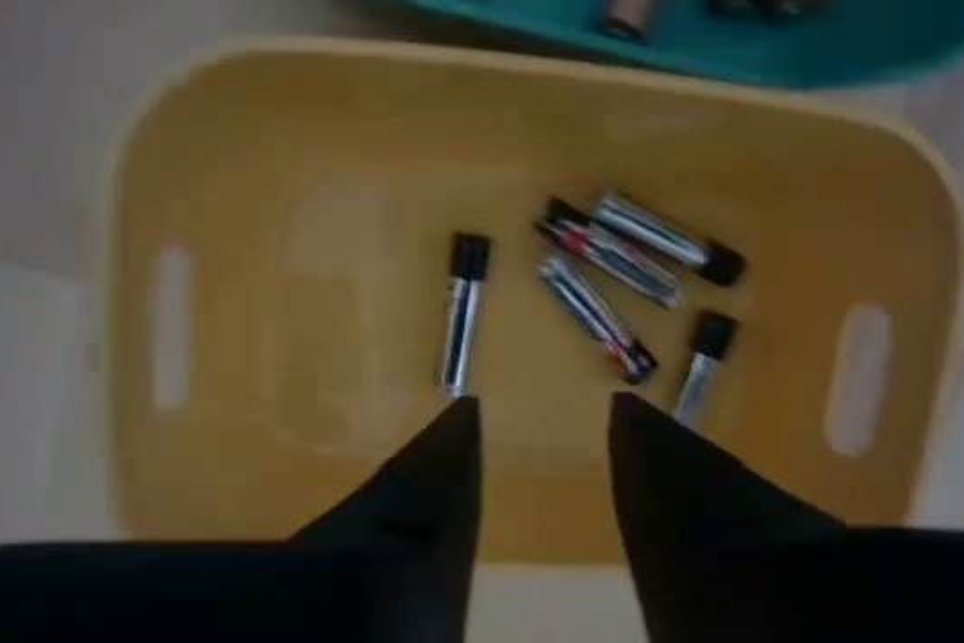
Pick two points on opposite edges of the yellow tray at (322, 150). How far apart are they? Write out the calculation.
Real size: about 16.2 cm
Opposite edges: (114, 280), (951, 336)
Size in the image = sqrt((951 - 114)^2 + (336 - 280)^2) = 839 px
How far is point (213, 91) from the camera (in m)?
0.12
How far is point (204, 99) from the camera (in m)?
0.12
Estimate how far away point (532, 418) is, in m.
0.17
